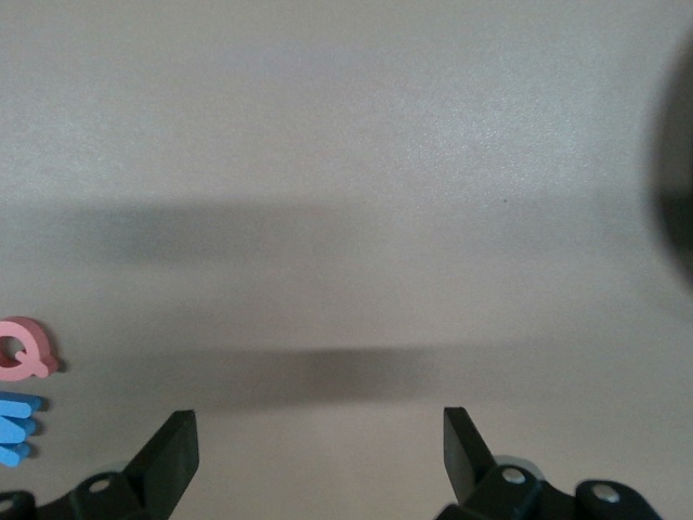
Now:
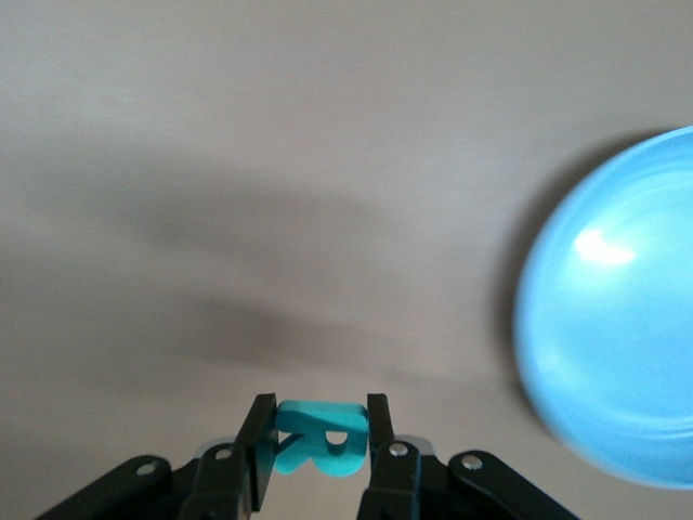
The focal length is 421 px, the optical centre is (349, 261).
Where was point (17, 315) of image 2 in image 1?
[156, 370]
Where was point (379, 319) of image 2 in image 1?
[541, 254]
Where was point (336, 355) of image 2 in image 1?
[504, 308]
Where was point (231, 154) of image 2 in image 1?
[335, 123]
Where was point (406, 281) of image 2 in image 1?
[560, 203]
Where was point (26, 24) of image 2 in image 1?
[74, 50]
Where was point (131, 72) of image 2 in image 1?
[200, 66]
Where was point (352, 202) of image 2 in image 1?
[481, 135]
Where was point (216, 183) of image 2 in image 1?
[327, 161]
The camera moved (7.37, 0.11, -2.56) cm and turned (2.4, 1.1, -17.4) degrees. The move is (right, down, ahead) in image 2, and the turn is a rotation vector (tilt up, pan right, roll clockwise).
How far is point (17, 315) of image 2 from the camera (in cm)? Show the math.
In image 1: (156, 370)
Lens distortion: small
Without the rotation = (156, 370) rotated by (-2.4, -1.1, 17.4) degrees = (117, 324)
Shift in x = 117 − 17 = 100 px
Pixels from centre = 117 − 349 = -232 px
Depth = (focal length × move right − pixels from centre × move ahead) ÷ shift = (421 × 7.37 − (-232) × (-2.56)) ÷ 100 = (3102.77 − 593.92) ÷ 100 = 2508.85 ÷ 100 = 25.1 cm
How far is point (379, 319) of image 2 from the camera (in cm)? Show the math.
In image 1: (541, 254)
Lens distortion: small
Without the rotation = (541, 254) rotated by (-2.4, -1.1, 17.4) degrees = (523, 328)
Shift in x = 523 − 379 = 144 px
Pixels from centre = 523 − 349 = 174 px
Depth = (focal length × move right − pixels from centre × move ahead) ÷ shift = (421 × 7.37 − 174 × (-2.56)) ÷ 144 = (3102.77 − (-445.44)) ÷ 144 = 3548.21 ÷ 144 = 24.6 cm
